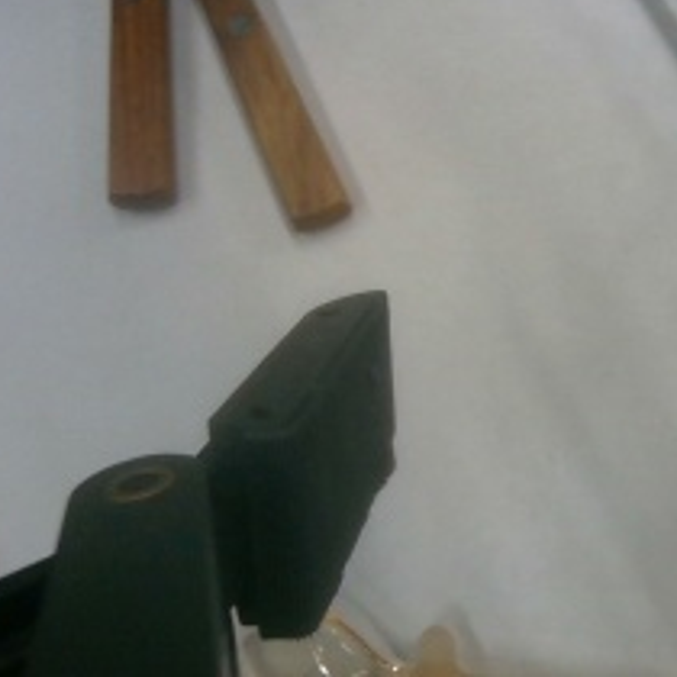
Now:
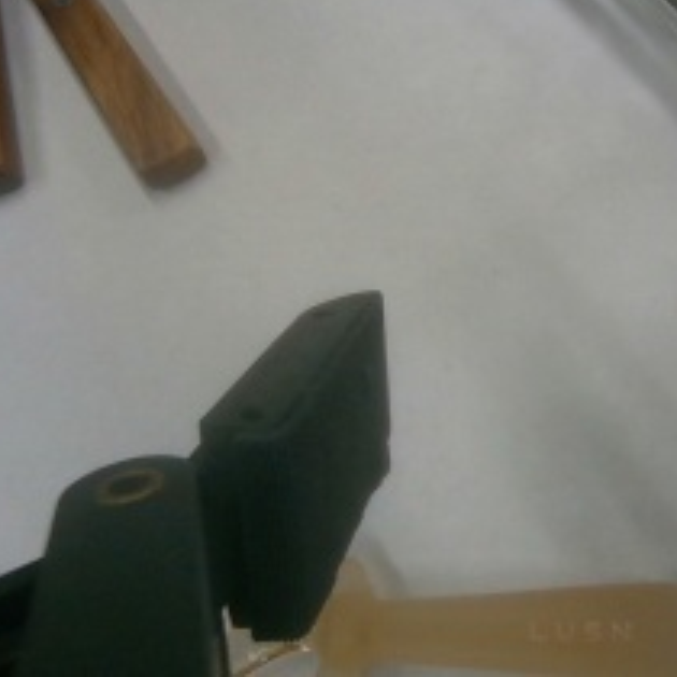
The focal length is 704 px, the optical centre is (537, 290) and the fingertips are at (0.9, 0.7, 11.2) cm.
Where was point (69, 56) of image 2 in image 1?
[237, 87]
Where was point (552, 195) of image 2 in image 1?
[670, 307]
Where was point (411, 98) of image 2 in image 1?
[550, 183]
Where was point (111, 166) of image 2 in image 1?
[260, 199]
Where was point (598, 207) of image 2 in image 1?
out of view
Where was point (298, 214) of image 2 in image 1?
[430, 280]
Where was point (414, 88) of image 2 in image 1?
[554, 173]
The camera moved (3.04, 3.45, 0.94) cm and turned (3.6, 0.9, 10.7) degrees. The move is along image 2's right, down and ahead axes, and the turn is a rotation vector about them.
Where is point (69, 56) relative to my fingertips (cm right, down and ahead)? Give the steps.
In image 1: (237, 87)
Lens distortion: small
Corrected for the turn = (237, 87) rotated by (-3.6, -0.9, -10.7) degrees = (200, 192)
Shift in y = 192 - 56 = 136 px
Pixels from centre = 192 - 290 = -98 px
Depth = (focal length * move down - pixels from centre * move ahead) / shift = (704 * 3.45 - (-98) * 0.94) / 136 = (2428.8 - (-92.12)) / 136 = 2520.92 / 136 = 18.5 cm
Right of the camera ≈ -12.5 cm
Down from the camera ≈ -6.2 cm
From the fingertips = (right, down, depth) - fingertips = (-12.5, -6.2, 18.5) - (0.9, 0.7, 11.2) = (-13.4, -6.9, 7.3) cm
Between the fingers? no
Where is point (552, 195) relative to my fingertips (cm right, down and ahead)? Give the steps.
In image 1: (670, 307)
Lens distortion: small
Corrected for the turn = (670, 307) rotated by (-3.6, -0.9, -10.7) degrees = (664, 327)
Shift in y = 327 - 195 = 132 px
Pixels from centre = 327 - 290 = 37 px
Depth = (focal length * move down - pixels from centre * move ahead) / shift = (704 * 3.45 - 37 * 0.94) / 132 = (2428.8 - 34.78) / 132 = 2394.02 / 132 = 18.1 cm
Right of the camera = (x - centre x) * depth / focal length = (552 - 537) * 18.1 / 704 = 0.4 cm
Down from the camera = (y - centre y) * depth / focal length = (195 - 290) * 18.1 / 704 = -2.4 cm
From the fingertips = (right, down, depth) - fingertips = (0.4, -2.4, 18.1) - (0.9, 0.7, 11.2) = (-0.5, -3.1, 6.9) cm
Between the fingers? no
